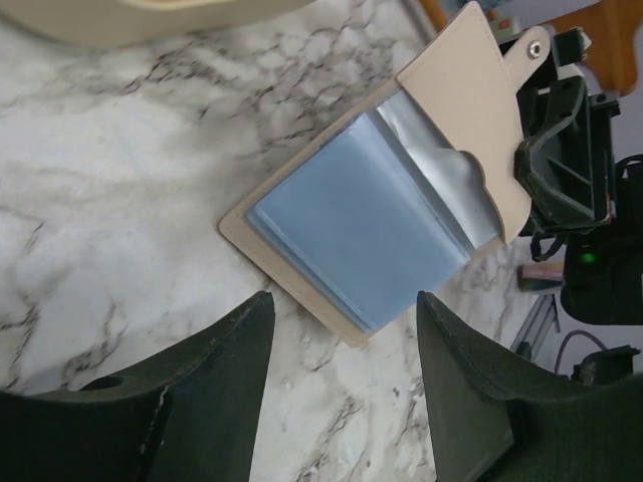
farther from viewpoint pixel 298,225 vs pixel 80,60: pixel 298,225
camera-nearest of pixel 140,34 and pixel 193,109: pixel 140,34
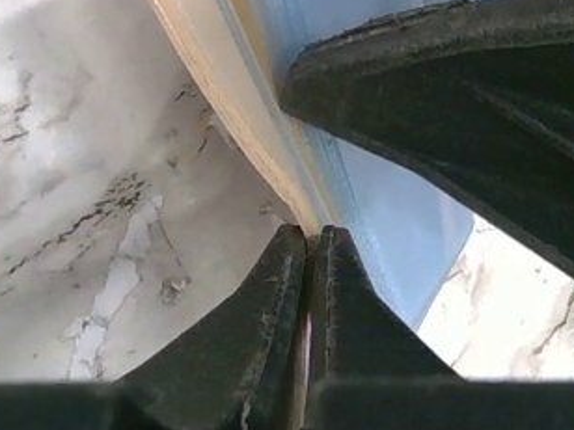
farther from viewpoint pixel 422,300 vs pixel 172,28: pixel 422,300
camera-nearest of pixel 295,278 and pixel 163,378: pixel 163,378
